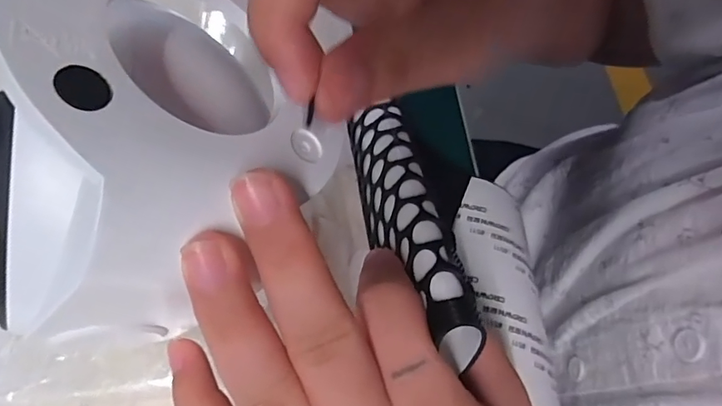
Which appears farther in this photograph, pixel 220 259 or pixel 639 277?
pixel 639 277

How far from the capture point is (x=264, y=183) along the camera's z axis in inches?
4.61

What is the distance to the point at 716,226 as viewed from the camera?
19.7 cm

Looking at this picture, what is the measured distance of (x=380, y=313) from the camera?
136mm

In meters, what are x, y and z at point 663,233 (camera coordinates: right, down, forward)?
(0.129, 0.013, 0.215)

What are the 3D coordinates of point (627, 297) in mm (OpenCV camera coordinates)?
(122, 43, 230)

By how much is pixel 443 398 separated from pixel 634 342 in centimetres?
14.1

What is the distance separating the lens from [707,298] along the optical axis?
20.1 cm

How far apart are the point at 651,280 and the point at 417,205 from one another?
0.12 metres

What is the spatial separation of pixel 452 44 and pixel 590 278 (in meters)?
0.17

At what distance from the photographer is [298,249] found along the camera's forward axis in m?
0.12

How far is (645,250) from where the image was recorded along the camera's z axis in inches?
8.71

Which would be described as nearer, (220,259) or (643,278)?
(220,259)

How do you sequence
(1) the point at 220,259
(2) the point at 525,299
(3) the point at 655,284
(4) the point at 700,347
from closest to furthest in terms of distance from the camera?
(1) the point at 220,259, (4) the point at 700,347, (3) the point at 655,284, (2) the point at 525,299

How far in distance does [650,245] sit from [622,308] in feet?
0.11

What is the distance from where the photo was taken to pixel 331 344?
12.1 cm

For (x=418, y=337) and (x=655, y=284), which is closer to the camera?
(x=418, y=337)

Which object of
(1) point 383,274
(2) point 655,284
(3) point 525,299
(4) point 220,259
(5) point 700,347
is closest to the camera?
(4) point 220,259

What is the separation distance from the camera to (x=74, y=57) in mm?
107

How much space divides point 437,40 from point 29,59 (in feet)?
0.32

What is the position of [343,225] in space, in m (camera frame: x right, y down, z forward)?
(-0.009, 0.011, 0.241)

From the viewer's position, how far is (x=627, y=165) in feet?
0.80
